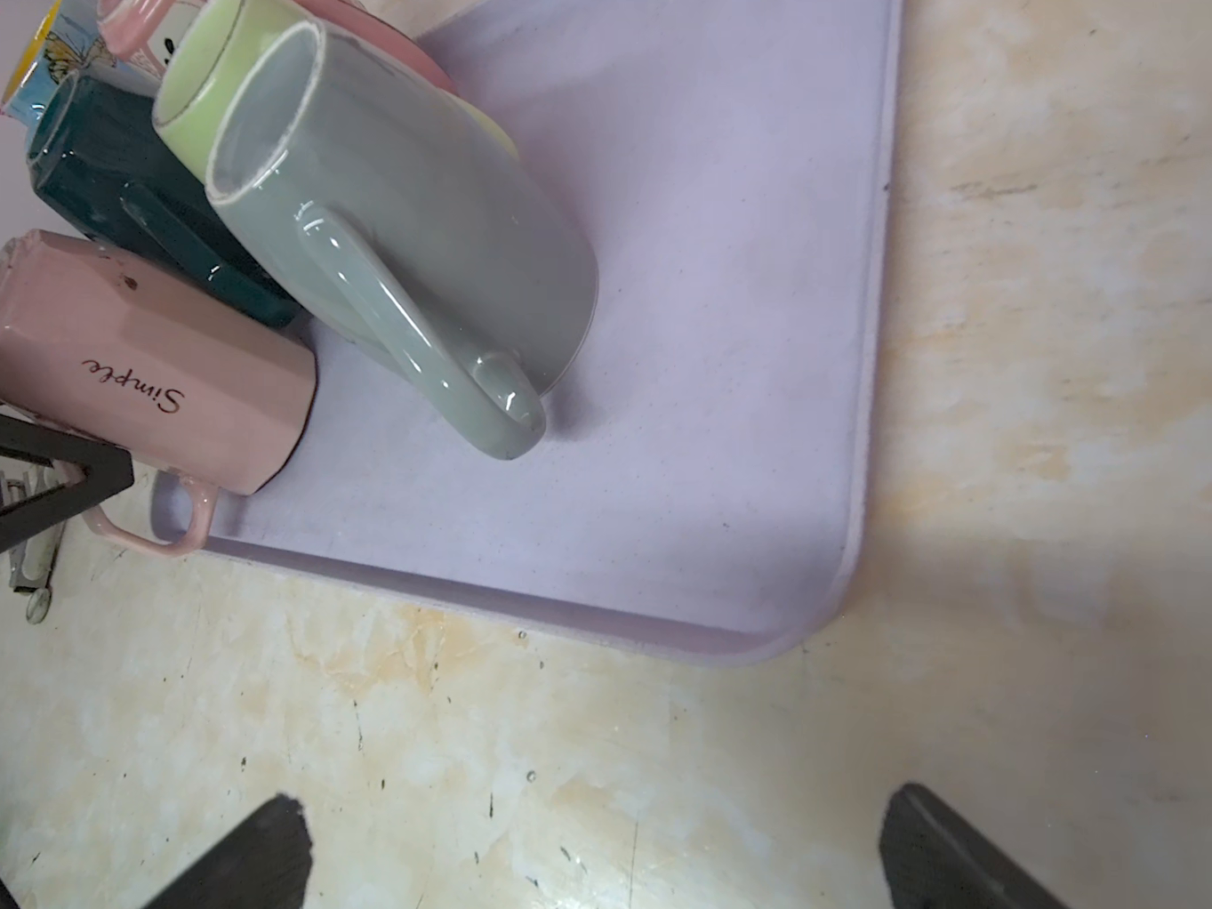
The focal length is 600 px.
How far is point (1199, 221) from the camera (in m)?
0.13
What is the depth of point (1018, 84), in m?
0.16
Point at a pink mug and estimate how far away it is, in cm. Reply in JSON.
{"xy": [93, 341], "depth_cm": 23.6}
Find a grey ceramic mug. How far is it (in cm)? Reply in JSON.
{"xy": [372, 197], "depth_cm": 15.3}
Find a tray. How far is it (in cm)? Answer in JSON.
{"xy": [692, 104], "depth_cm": 21.8}
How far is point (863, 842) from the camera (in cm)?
13.5
